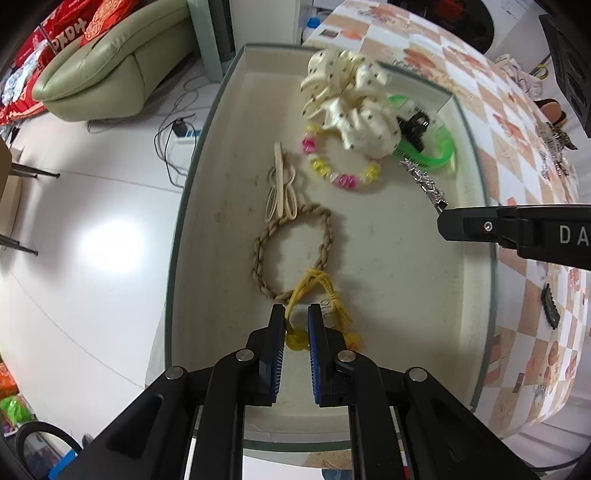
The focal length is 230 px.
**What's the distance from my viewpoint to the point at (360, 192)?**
about 15.8 centimetres

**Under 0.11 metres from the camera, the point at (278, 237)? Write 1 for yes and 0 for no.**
0

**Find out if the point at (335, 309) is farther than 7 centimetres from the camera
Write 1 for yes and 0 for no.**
1

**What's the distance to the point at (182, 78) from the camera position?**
about 86.5 centimetres

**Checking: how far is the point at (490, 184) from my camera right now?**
about 18.2 centimetres

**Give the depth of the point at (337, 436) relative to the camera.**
about 10.1 centimetres

